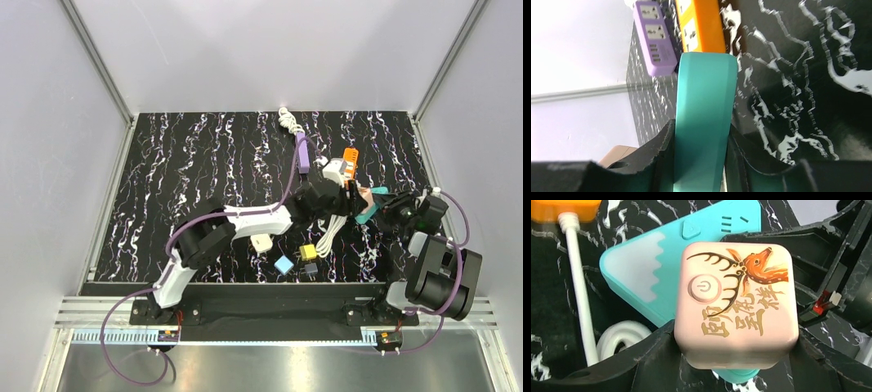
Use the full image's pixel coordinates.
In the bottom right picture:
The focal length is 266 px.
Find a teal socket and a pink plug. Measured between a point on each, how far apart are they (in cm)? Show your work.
Teal socket: pixel (651, 270), depth ≈ 18.3 cm
Pink plug: pixel (737, 304), depth ≈ 11.9 cm
Offset in the image plane ≈ 6.4 cm
Depth offset = 18.3 - 11.9 = 6.4 cm
Total distance = sqrt(offset in the image plane^2 + depth offset^2) = sqrt(6.4^2 + 6.4^2) = 9.1 cm
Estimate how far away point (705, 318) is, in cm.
11.6
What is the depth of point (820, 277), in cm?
19.1
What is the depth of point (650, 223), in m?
0.27
